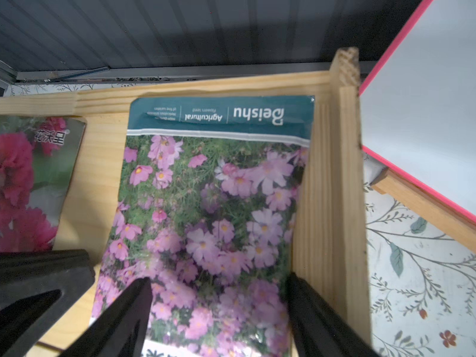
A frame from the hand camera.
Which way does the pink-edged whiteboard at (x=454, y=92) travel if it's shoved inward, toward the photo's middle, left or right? left
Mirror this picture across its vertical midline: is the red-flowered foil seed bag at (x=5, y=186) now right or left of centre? right
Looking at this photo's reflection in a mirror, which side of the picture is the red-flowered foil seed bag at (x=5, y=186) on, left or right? right
